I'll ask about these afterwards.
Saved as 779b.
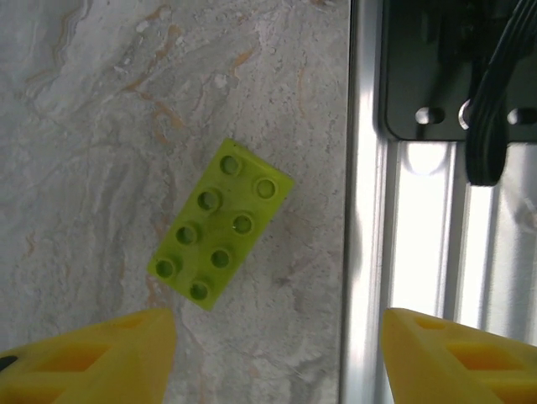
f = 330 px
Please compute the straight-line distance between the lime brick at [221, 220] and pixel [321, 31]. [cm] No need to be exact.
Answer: roughly 9 cm
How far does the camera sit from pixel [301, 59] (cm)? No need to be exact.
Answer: roughly 14 cm
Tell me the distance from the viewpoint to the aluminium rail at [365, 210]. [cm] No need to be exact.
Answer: roughly 14 cm
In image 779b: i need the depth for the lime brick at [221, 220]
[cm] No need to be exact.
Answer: roughly 13 cm
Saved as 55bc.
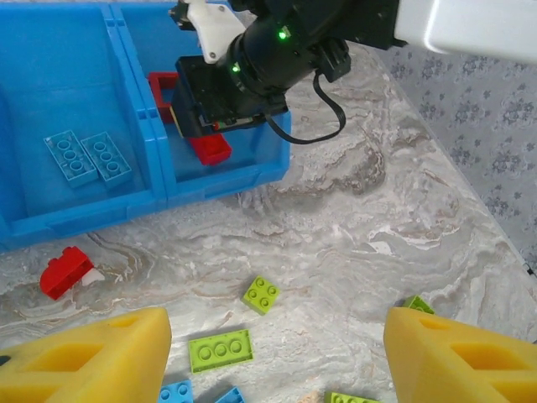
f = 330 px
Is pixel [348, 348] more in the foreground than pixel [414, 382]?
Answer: no
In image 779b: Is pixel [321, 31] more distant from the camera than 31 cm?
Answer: no
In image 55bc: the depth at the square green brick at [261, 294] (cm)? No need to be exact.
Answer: roughly 37 cm
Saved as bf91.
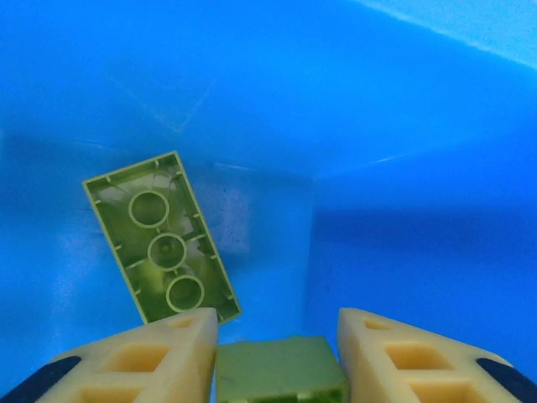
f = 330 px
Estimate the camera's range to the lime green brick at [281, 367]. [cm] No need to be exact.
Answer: roughly 7 cm
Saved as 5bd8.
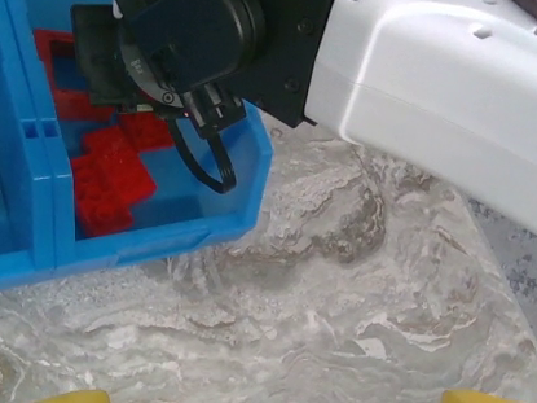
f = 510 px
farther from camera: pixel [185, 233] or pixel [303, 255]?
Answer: pixel [303, 255]
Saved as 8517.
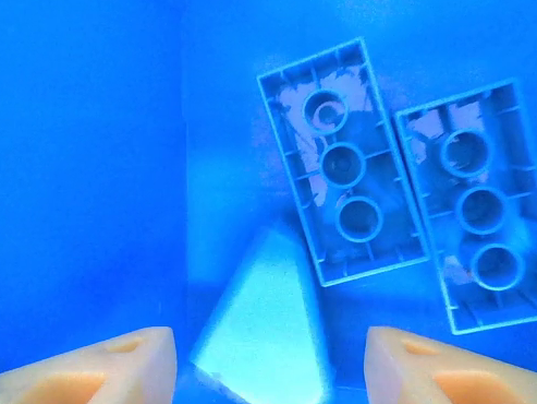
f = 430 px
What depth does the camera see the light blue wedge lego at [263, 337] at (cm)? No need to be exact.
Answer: roughly 12 cm
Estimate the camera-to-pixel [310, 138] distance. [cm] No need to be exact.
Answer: roughly 13 cm
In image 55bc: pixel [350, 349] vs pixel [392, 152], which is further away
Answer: pixel [392, 152]
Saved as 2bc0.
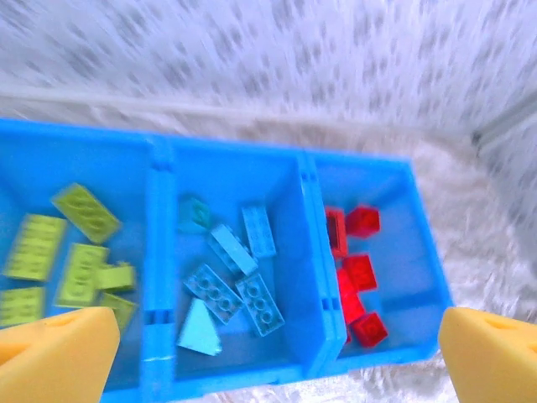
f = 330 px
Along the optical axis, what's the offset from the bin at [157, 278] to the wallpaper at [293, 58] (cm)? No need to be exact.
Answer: roughly 20 cm
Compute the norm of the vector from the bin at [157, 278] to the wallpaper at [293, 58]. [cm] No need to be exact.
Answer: roughly 35 cm
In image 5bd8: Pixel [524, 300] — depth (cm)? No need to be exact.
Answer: roughly 67 cm
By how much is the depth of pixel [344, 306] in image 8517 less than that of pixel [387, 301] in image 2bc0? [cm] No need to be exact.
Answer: 28 cm
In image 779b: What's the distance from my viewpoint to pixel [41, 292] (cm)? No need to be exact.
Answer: roughly 16 cm
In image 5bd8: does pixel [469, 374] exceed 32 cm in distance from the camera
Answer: yes
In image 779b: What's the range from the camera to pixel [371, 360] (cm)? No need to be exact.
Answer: roughly 15 cm
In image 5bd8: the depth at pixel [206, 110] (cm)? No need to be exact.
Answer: roughly 23 cm
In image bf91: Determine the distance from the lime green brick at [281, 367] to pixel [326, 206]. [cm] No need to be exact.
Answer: roughly 8 cm
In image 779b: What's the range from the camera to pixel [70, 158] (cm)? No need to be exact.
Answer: roughly 15 cm
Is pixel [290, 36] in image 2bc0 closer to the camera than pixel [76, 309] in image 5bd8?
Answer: no
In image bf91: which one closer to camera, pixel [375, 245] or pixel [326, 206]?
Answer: pixel [375, 245]
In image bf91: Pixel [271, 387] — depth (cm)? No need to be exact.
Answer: roughly 7 cm
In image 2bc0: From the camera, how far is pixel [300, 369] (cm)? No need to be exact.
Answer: roughly 33 cm
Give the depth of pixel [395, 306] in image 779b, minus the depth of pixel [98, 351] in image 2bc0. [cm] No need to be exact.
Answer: 6 cm
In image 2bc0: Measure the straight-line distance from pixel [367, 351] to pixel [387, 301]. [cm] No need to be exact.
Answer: roughly 8 cm
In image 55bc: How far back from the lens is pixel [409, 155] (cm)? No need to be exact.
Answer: roughly 56 cm
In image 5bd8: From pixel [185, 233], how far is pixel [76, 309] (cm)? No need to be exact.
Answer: roughly 10 cm
